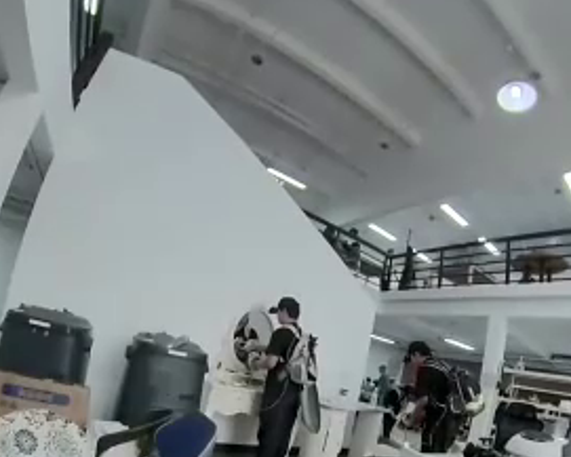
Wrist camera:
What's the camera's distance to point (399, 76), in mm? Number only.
5859

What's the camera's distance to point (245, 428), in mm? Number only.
2667

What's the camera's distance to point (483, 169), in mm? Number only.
5799

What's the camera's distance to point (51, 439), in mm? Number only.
648

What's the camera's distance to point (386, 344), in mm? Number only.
8315

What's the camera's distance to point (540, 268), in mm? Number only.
4545

